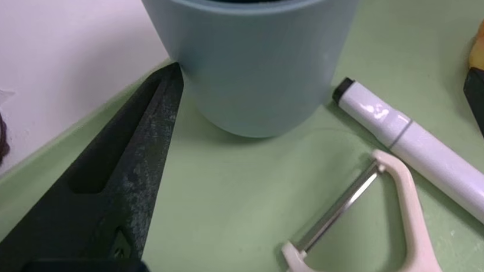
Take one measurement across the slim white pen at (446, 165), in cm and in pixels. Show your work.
Physical size: about 1.7 cm
Opposite edges: (433, 183), (456, 153)
Size in the image = sqrt((456 - 433)^2 + (183 - 153)^2) = 38 px
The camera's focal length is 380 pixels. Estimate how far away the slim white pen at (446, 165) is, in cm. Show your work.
Depth = focal length * physical size / size in the image = 380 * 1.7 / 38 = 17.0 cm
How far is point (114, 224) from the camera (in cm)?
7.3
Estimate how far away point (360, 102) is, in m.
0.179
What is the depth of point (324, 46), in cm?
11.1
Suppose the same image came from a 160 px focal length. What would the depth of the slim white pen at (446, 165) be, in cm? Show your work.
Depth = focal length * physical size / size in the image = 160 * 1.7 / 38 = 7.2 cm
